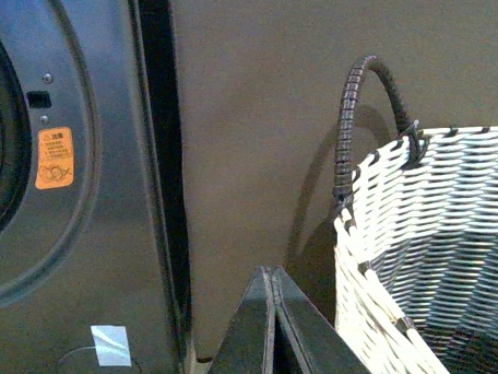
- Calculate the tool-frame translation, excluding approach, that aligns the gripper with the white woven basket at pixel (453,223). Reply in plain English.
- Move the gripper 23.1 centimeters to the right and 19.3 centimeters down.
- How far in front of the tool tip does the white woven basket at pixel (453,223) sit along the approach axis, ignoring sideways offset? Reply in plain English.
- Still 29.1 centimeters.
